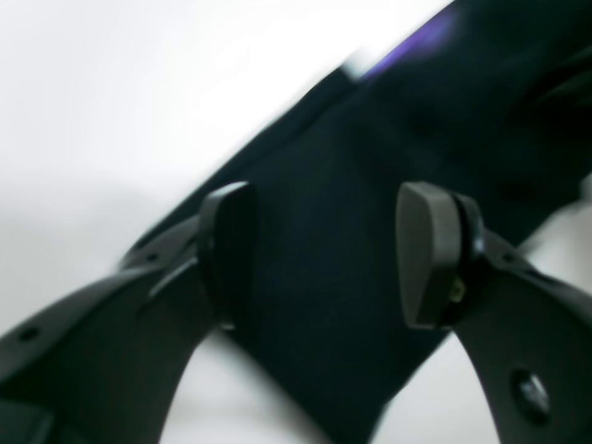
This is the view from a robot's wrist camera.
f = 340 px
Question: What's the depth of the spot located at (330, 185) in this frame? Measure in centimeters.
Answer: 21.6 centimetres

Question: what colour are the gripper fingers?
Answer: Black or dark grey

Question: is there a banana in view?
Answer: No, there's no banana in view.

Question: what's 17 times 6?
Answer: 102

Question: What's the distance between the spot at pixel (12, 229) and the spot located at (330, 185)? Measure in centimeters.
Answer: 18.4 centimetres

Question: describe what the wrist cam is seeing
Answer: A large, very dark, blurry item that looks like cloth stretches diagonally across a pale white surface. Two gripper fingers reach in from the lower left and lower right. There's a small purplish patch near the top of the dark item.

